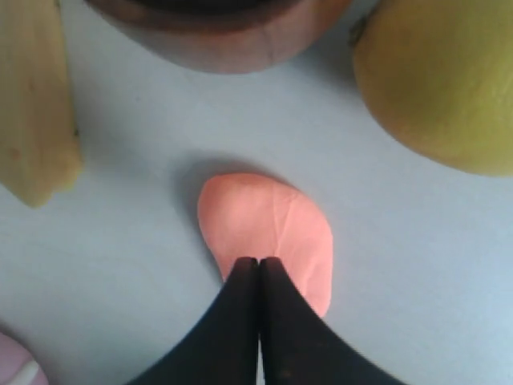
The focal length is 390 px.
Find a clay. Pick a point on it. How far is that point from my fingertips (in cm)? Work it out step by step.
Where the fingertips would meet: at (260, 287), depth ≈ 12.0 cm
Clay: at (253, 216), depth ≈ 14.3 cm
Ahead = object depth - fingertip depth = 14.3 - 12.0 = 2.3 cm
Right of the fingertips ≈ -0.2 cm
Down from the fingertips ≈ -1.9 cm
Straight-line distance = sqrt(ahead^2 + right^2 + down^2) = sqrt(2.3^2 + (-0.2)^2 + (-1.9)^2) = 3.0 cm
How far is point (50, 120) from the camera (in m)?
0.13
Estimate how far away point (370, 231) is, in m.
0.16
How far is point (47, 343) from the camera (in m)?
0.17
